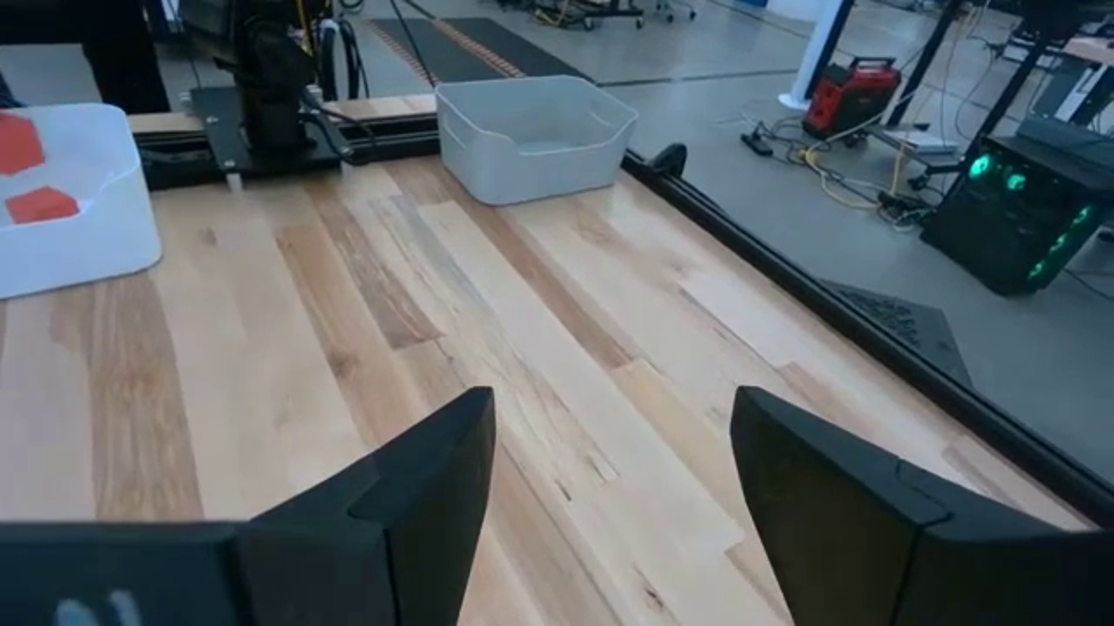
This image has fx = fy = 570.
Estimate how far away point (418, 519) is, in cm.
6.7
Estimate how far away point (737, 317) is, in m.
0.500
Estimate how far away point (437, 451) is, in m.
0.077
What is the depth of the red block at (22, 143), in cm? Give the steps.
Physical size: about 4.0 cm
Opposite edges: (22, 117), (22, 169)
Size in the image = 169 - 117 = 52 px
Distance from the camera = focal length * physical size / size in the image = 570 * 4.0 / 52 = 43.8 cm
